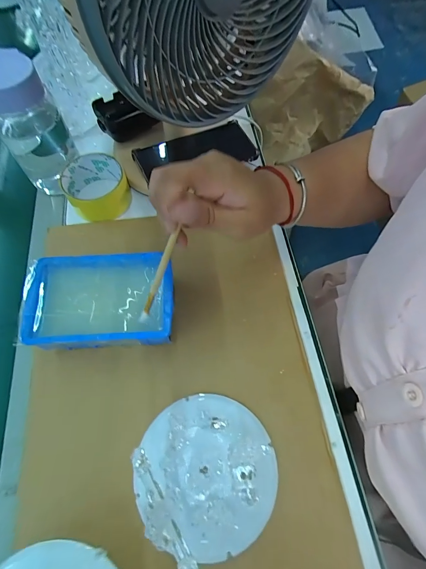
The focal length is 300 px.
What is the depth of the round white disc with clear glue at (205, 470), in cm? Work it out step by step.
Opposite edges: (197, 393), (197, 568)
Physical span ~ 16.1 cm
Span in the image = 568 - 393 = 175 px
Depth = focal length * physical span / span in the image = 300 * 16.1 / 175 = 27.6 cm
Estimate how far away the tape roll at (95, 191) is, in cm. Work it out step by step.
Opposite edges: (61, 187), (129, 187)
Physical span ~ 9.4 cm
Span in the image = 129 - 61 = 68 px
Depth = focal length * physical span / span in the image = 300 * 9.4 / 68 = 41.5 cm
